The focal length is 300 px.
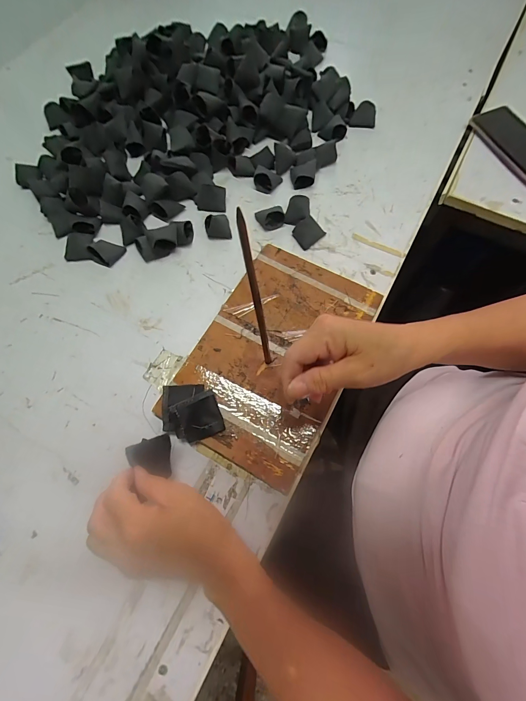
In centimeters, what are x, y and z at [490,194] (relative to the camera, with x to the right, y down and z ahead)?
(34.3, -23.5, 45.2)

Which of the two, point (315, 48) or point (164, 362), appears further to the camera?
point (315, 48)

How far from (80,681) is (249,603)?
20.4 cm

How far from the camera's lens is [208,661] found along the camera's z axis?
0.919ft

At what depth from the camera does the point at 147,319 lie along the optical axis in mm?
407

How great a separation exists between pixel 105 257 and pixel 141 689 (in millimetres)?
486

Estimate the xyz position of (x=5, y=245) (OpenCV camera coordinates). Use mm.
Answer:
(-386, -157, 458)

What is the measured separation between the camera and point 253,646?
0.22 m

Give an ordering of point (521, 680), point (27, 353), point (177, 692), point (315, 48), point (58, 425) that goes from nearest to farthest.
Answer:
point (521, 680) < point (177, 692) < point (58, 425) < point (27, 353) < point (315, 48)

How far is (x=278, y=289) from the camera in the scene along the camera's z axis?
0.40m

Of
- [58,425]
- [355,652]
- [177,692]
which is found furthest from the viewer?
[58,425]

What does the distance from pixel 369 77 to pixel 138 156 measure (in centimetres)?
51.4

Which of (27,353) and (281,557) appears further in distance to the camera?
(281,557)

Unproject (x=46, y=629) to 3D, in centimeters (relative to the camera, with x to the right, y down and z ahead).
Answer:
(-21.0, 27.1, 29.3)

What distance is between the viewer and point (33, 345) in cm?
40.1

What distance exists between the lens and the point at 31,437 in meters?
0.36

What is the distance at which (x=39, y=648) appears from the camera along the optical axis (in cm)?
28.8

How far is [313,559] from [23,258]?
82.9cm

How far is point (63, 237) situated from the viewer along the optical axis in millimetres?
455

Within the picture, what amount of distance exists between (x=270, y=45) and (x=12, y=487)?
0.82 meters

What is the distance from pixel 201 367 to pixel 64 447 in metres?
0.18

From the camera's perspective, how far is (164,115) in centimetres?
50.5

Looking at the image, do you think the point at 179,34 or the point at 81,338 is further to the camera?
the point at 179,34
